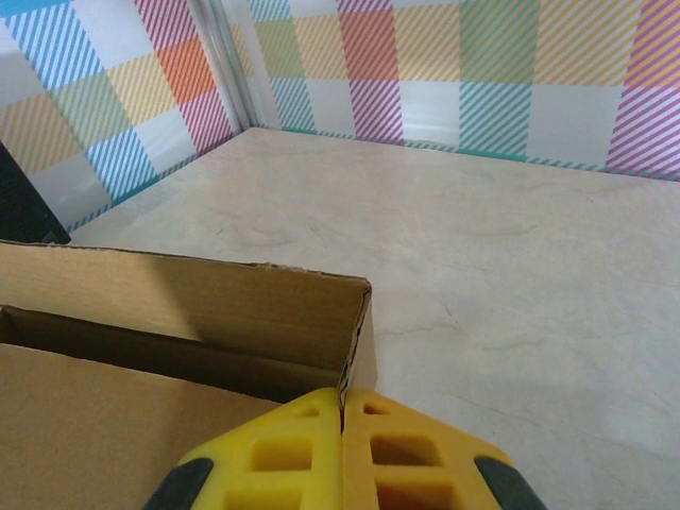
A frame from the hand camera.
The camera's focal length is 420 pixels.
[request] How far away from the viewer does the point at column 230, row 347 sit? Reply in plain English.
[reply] Measured from the camera, the point at column 230, row 347 is 125 mm away.
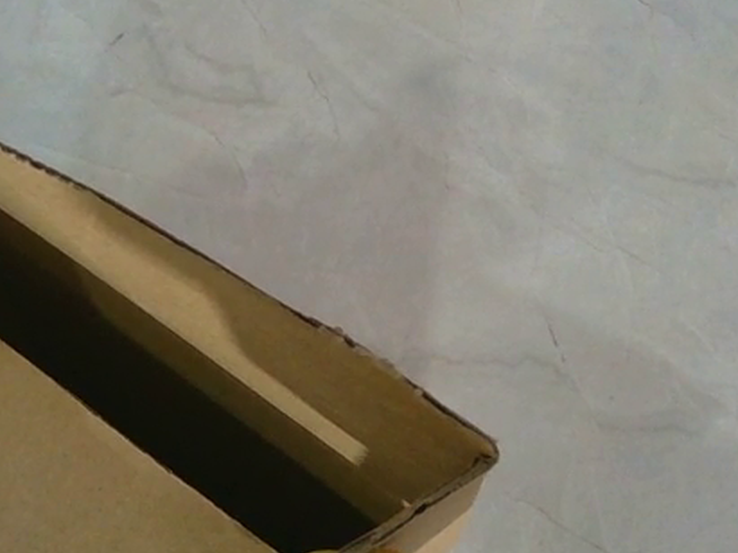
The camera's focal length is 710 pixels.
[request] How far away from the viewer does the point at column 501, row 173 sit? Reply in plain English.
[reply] Measured from the camera, the point at column 501, row 173 is 354 mm away.
